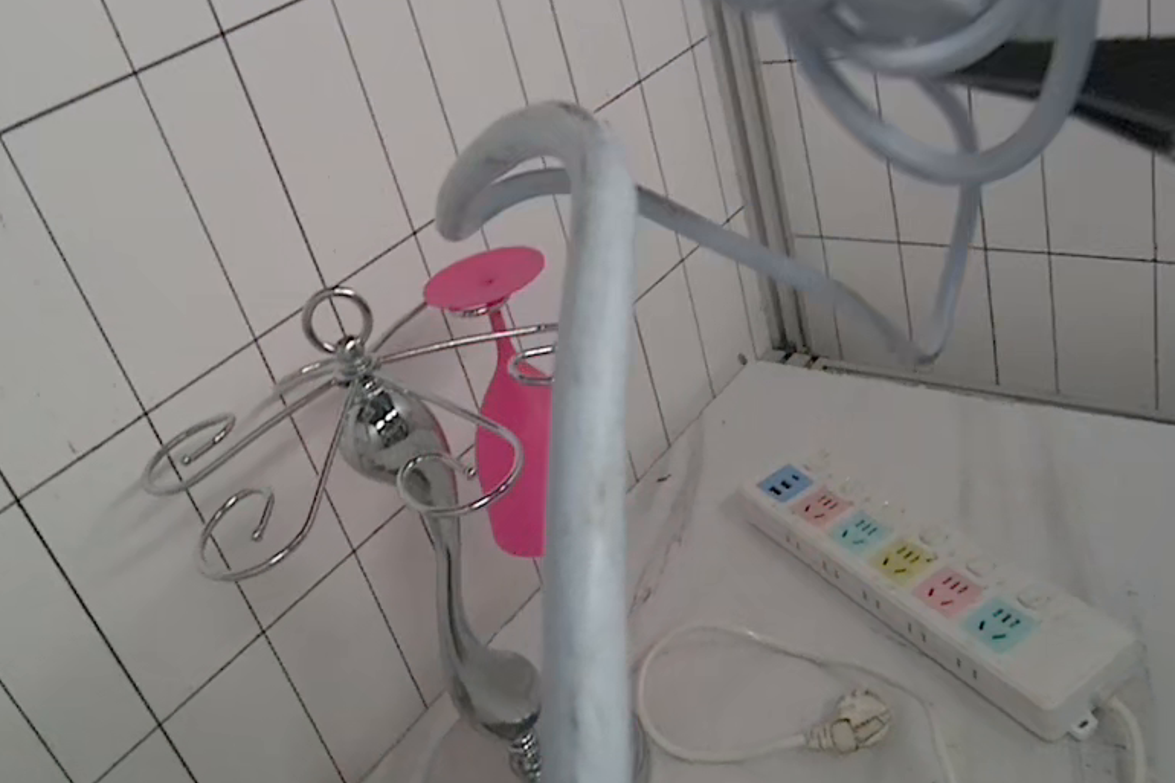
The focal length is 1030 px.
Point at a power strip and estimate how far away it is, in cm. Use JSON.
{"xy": [1041, 654], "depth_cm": 60.1}
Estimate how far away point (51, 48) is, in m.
0.52
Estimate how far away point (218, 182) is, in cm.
59.1
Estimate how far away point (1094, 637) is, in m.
0.60
